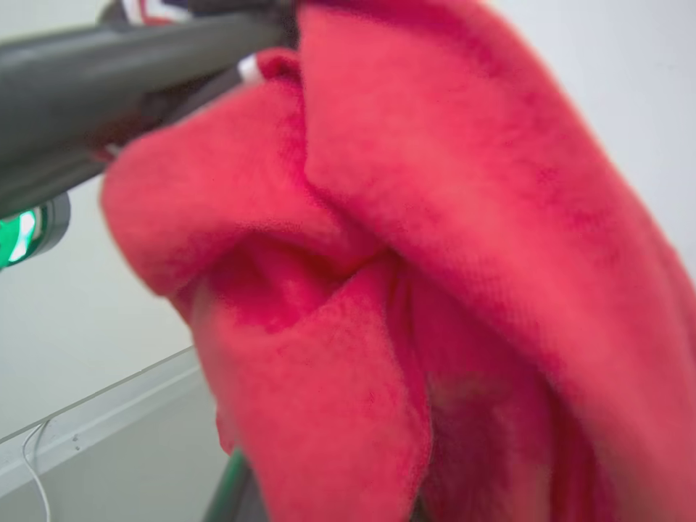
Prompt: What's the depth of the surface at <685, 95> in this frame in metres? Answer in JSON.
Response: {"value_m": 0.416}

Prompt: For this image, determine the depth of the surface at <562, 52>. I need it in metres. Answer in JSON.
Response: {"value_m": 0.488}

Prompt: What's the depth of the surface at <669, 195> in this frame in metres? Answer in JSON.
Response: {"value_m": 0.455}

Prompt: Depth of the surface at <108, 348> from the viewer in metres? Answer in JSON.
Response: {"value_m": 0.623}

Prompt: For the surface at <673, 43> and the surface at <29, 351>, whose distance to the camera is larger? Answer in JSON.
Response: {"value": "surface at <29, 351>"}

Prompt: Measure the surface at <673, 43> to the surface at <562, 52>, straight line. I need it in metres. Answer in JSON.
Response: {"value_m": 0.117}

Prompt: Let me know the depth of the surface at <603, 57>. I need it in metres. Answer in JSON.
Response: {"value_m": 0.460}

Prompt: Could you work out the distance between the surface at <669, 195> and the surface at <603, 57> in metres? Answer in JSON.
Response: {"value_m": 0.190}

